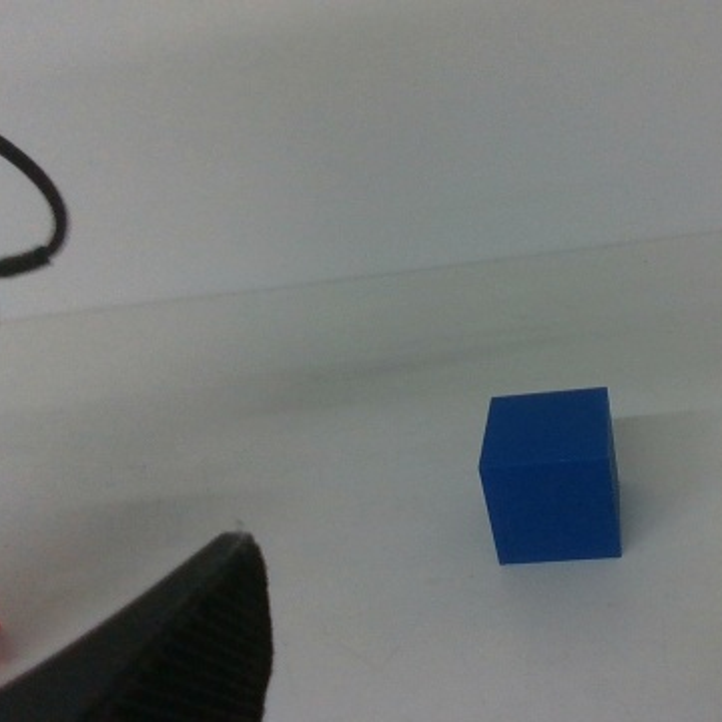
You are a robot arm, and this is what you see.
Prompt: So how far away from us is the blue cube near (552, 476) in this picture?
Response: 0.334 m

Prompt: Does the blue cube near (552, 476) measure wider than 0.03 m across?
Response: Yes

